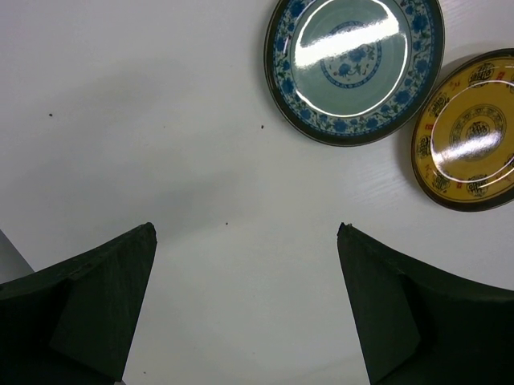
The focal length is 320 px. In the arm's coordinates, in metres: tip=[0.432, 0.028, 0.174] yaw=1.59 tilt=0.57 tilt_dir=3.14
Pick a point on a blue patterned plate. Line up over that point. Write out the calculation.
Blue patterned plate: at (352, 66)
Where the gripper would land: (249, 162)
Gap right in the image ≈ 0.092 m
Gap up in the image ≈ 0.087 m
Image right, in the arm's axes = (cos(yaw), sin(yaw)) = (cos(1.59), sin(1.59)) = (-0.019, 1.000)
Image up, in the arm's axes = (-sin(yaw), cos(yaw)) = (-1.000, -0.019)
Move = gap right * image right + gap up * image up = 0.092 * (-0.019, 1.000) + 0.087 * (-1.000, -0.019) = (-0.089, 0.090) m
Target = tip + move = (0.432, 0.028) + (-0.089, 0.090) = (0.343, 0.118) m
Distance to move = sqrt((-0.089)^2 + 0.090^2) = 0.127 m
Lined up before the move (within 0.02 m)? 0.127 >= 0.02, so no
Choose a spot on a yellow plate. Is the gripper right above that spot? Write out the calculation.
Yellow plate: at (463, 140)
Where the gripper would land: (249, 162)
Gap right in the image ≈ 0.207 m
Gap up in the image ≈ 0.020 m
Image right, in the arm's axes = (cos(yaw), sin(yaw)) = (cos(1.59), sin(1.59)) = (-0.019, 1.000)
Image up, in the arm's axes = (-sin(yaw), cos(yaw)) = (-1.000, -0.019)
Move = gap right * image right + gap up * image up = 0.207 * (-0.019, 1.000) + 0.020 * (-1.000, -0.019) = (-0.024, 0.207) m
Target = tip + move = (0.432, 0.028) + (-0.024, 0.207) = (0.408, 0.235) m
Distance to move = sqrt((-0.024)^2 + 0.207^2) = 0.208 m
Lined up (within 0.02 m)? 0.208 >= 0.02, so no
